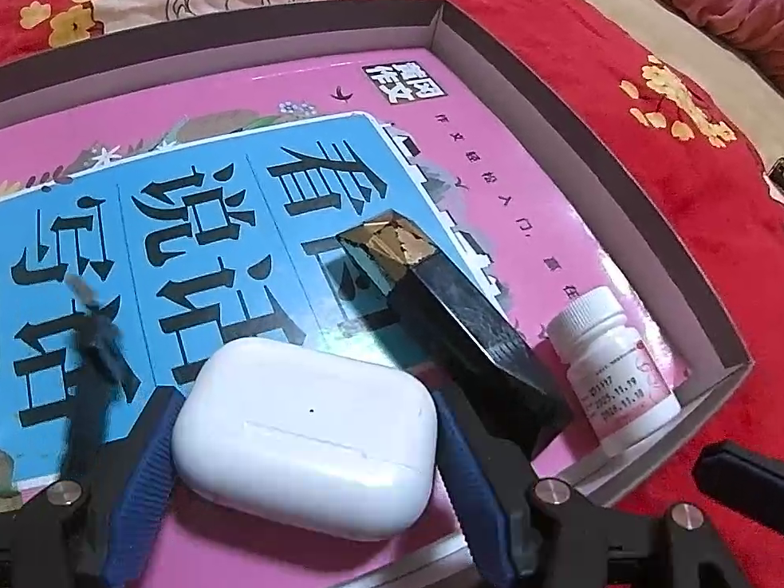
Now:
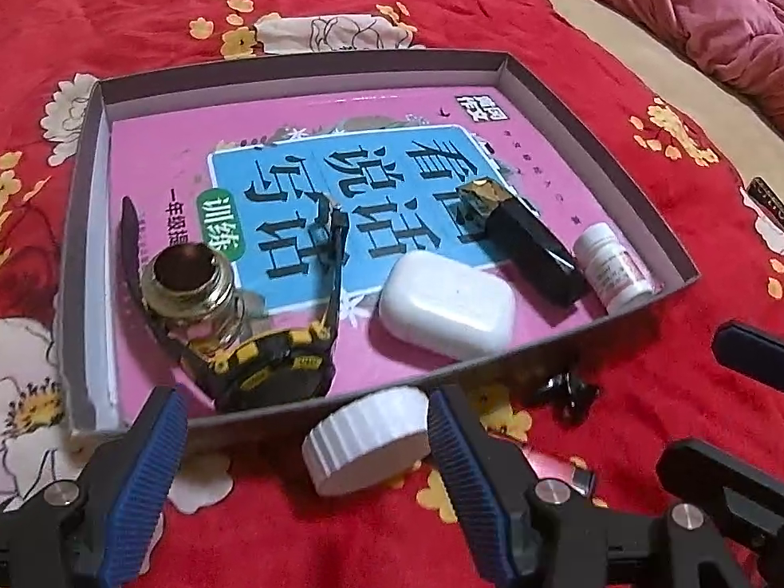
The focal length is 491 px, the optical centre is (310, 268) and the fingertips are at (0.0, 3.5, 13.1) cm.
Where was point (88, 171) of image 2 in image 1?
out of view
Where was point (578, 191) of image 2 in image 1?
[555, 208]
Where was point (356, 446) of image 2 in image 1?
out of view
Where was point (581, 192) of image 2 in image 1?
[560, 211]
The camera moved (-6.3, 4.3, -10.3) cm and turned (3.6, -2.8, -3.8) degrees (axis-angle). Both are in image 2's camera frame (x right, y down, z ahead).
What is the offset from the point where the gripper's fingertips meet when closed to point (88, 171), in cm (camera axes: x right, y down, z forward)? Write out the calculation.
Same point in image 1: out of view, so can't triangulate
Estimated depth ≈ 23.6 cm
Right of the camera ≈ -11.7 cm
Down from the camera ≈ -5.1 cm
Offset = (right, down, depth) − fingertips = (-11.7, -5.1, 23.6) − (0.0, 3.5, 13.1) = (-11.7, -8.6, 10.5) cm
Would closing now pinch that exact spot? no
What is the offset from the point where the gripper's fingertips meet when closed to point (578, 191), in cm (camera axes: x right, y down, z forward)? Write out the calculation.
Same point in image 1: (555, 208)
Lens distortion: too large to triangulate
Estimated depth ≈ 27.8 cm
Right of the camera ≈ 17.2 cm
Down from the camera ≈ -5.0 cm
Offset = (right, down, depth) − fingertips = (17.2, -5.0, 27.8) − (0.0, 3.5, 13.1) = (17.2, -8.5, 14.7) cm
Would closing now pinch that exact spot? no
